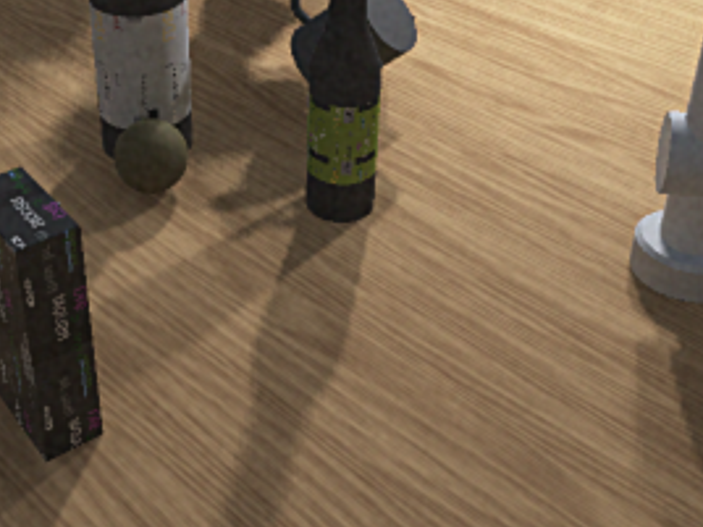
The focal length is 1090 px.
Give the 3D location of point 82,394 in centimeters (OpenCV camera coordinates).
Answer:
(-17.5, 8.6, 71.0)

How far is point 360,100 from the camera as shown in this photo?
2.867 ft

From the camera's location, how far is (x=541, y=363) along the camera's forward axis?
82.4 cm

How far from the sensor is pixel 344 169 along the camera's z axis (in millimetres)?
911

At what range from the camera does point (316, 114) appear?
890mm

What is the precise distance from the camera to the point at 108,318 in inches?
32.84

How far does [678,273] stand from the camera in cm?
86.9

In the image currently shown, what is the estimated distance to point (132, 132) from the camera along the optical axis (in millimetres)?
929

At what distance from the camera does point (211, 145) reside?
1034 millimetres
